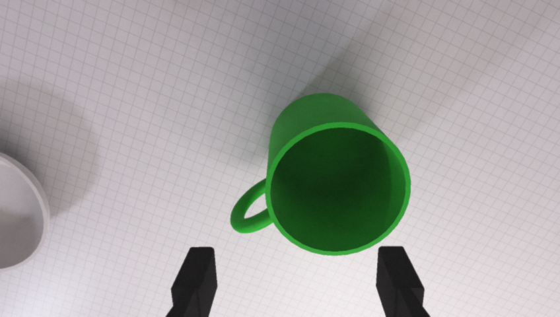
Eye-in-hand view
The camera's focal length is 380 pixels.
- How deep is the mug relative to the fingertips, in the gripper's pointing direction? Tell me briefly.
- 161 millimeters forward.
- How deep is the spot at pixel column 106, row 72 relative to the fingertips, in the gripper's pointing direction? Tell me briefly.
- 159 millimeters forward.
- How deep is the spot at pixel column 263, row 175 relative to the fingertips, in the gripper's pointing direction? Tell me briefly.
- 163 millimeters forward.
